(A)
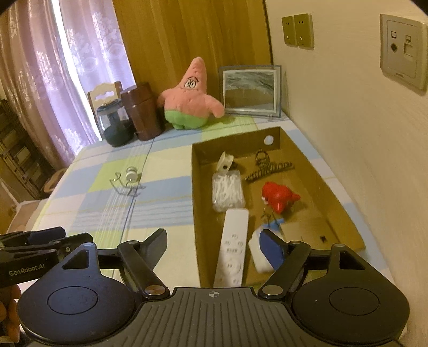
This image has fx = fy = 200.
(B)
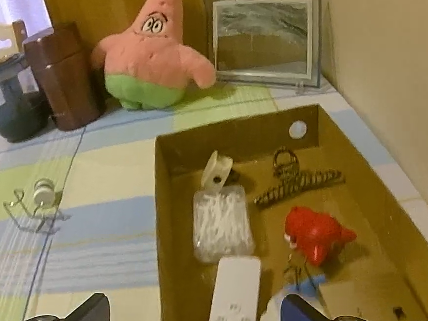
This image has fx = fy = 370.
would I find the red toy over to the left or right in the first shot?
Right.
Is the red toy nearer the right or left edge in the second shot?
Right.
